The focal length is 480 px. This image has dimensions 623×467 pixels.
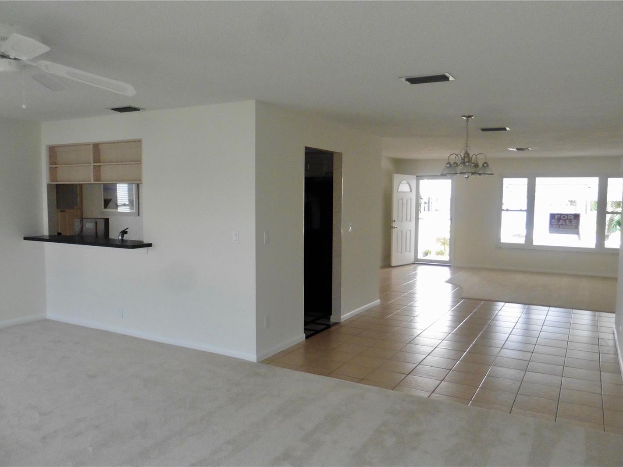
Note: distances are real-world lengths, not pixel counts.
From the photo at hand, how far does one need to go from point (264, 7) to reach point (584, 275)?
365 inches

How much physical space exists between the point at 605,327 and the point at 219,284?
452cm

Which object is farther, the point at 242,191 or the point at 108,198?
the point at 108,198

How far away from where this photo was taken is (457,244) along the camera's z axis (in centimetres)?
1051

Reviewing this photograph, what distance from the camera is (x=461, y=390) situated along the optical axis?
3.69 metres

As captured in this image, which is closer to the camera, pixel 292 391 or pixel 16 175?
pixel 292 391

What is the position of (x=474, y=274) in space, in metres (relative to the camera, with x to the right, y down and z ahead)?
(3.22, 0.81, 9.48)

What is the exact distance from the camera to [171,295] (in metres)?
4.77

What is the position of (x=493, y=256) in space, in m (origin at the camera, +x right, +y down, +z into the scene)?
(3.88, 0.48, 10.19)

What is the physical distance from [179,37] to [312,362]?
2.89m

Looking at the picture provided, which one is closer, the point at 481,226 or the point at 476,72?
the point at 476,72

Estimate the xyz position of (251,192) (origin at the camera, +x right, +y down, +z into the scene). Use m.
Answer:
(-0.52, -0.36, 4.22)

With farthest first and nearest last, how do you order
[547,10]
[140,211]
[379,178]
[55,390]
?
1. [379,178]
2. [140,211]
3. [55,390]
4. [547,10]

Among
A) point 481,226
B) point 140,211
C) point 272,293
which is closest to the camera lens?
point 272,293

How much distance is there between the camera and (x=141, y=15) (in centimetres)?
221

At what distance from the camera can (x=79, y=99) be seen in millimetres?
4187

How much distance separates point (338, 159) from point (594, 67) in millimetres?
2984

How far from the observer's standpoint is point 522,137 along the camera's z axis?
6.34 metres

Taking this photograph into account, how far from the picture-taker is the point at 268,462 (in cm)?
267

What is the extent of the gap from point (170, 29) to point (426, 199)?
367 inches

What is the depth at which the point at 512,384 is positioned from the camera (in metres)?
3.82

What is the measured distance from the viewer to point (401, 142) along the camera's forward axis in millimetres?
7037

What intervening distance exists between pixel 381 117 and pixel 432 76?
1.61m
